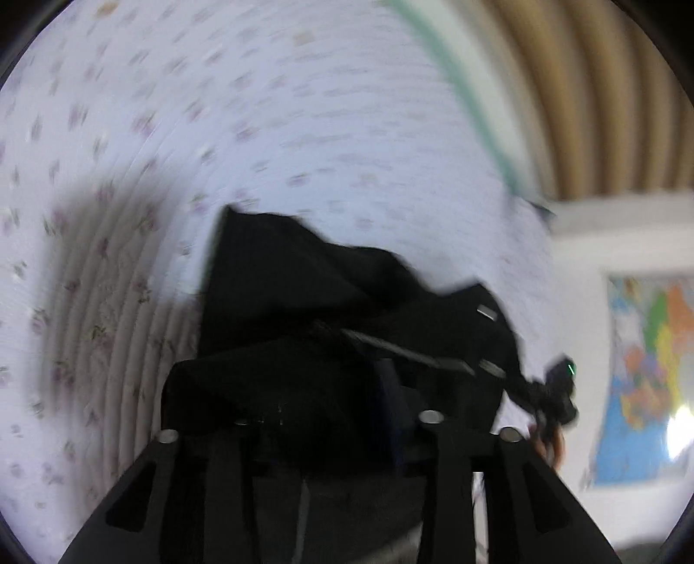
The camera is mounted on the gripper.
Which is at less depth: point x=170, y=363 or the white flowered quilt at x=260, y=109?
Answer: point x=170, y=363
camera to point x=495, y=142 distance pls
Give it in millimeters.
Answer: approx. 668 mm
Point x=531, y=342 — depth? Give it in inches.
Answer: approx. 26.5 in
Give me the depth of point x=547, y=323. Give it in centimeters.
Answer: approx. 72.2 cm
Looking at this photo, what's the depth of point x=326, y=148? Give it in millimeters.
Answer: approx. 239 mm
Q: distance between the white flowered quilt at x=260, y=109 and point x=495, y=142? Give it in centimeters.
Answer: approx. 82.6 cm
